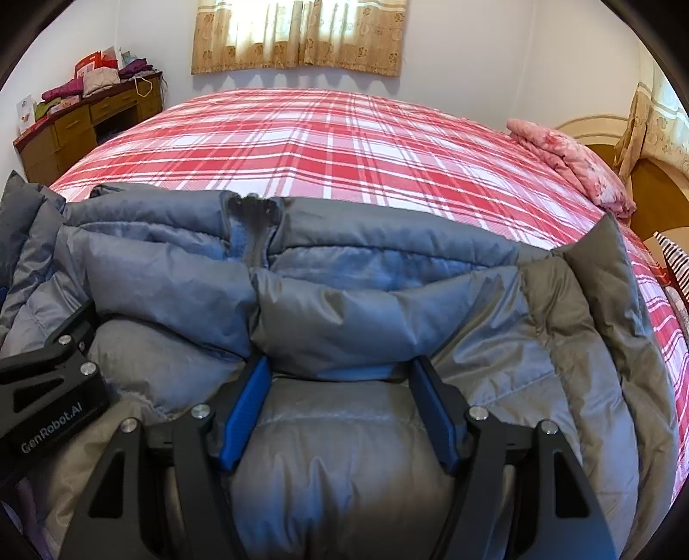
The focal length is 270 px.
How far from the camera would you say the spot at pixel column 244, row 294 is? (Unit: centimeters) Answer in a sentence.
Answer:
The camera sees the spot at pixel column 244, row 294 at a depth of 10.2 centimeters.
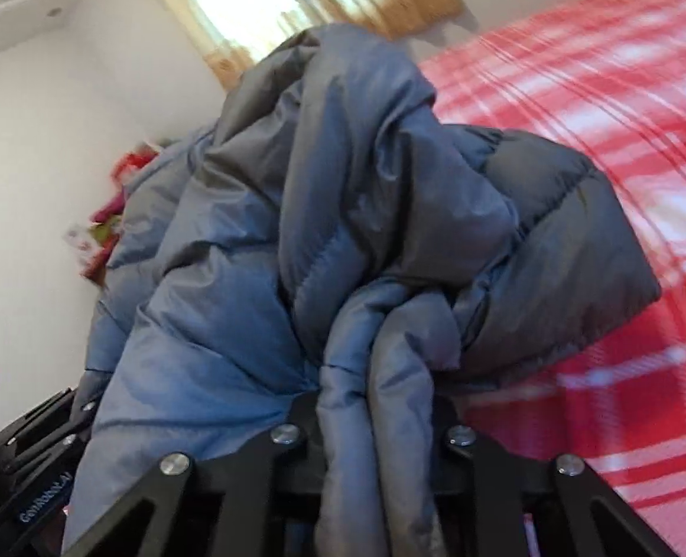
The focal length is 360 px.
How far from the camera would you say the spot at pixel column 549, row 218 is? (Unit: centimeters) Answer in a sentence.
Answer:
The camera sees the spot at pixel column 549, row 218 at a depth of 10.1 centimeters.
